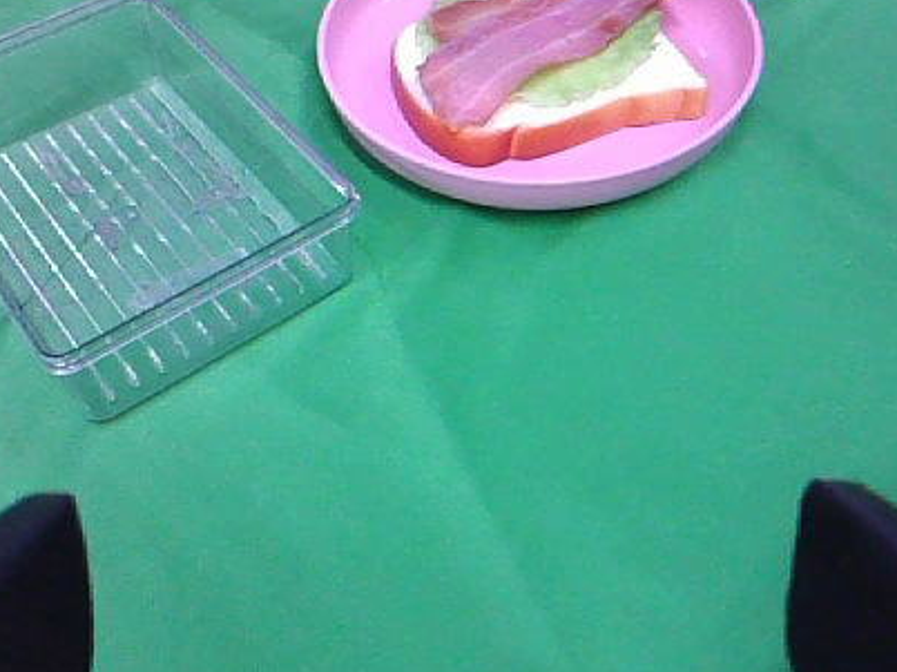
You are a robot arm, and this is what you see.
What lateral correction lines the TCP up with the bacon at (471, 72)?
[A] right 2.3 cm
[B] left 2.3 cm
A
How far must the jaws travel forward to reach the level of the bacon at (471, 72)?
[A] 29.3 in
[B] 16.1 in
B
